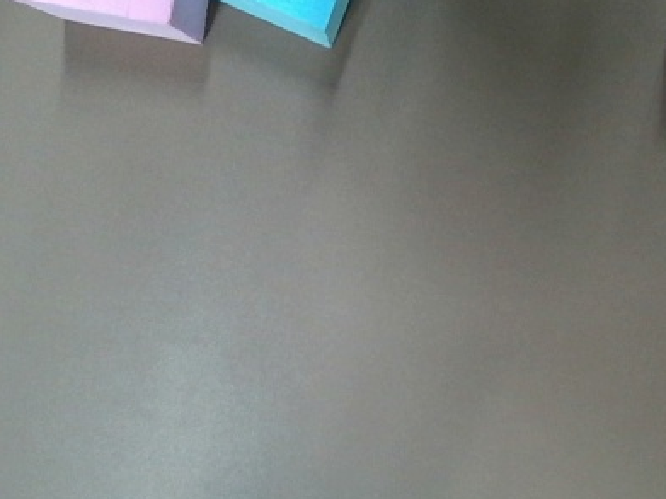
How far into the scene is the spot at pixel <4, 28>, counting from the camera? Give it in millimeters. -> 320 mm
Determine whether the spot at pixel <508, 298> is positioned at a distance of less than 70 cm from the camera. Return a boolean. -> True
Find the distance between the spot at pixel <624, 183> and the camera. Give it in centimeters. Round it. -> 32 cm
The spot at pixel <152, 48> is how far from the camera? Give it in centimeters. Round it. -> 32 cm
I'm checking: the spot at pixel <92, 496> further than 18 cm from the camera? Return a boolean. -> True
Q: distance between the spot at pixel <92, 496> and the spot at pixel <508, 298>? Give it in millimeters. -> 249 mm
